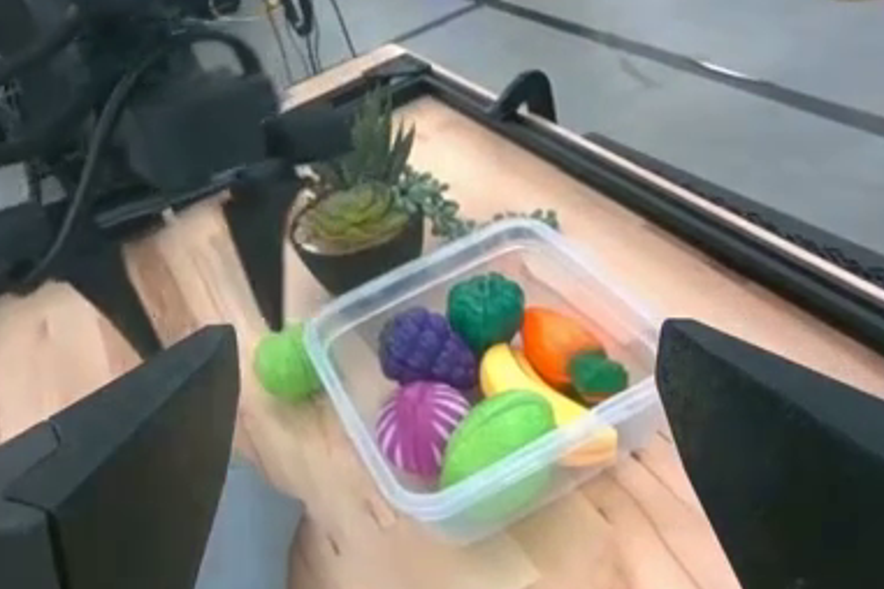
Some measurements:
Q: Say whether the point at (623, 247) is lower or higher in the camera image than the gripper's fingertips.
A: In the camera image, the point at (623, 247) appears higher than the gripper's fingertips.
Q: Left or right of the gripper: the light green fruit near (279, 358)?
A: Left, no doubt.
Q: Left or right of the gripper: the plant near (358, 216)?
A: Left, no doubt.
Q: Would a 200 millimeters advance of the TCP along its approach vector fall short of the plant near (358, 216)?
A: Yep
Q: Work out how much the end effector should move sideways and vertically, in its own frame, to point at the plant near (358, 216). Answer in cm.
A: It's 2.6 centimeters to the left and 12.8 centimeters down.
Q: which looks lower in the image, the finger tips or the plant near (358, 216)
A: The finger tips are lower in the image.
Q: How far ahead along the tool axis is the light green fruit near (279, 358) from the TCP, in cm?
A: Close to 33.2 centimeters.
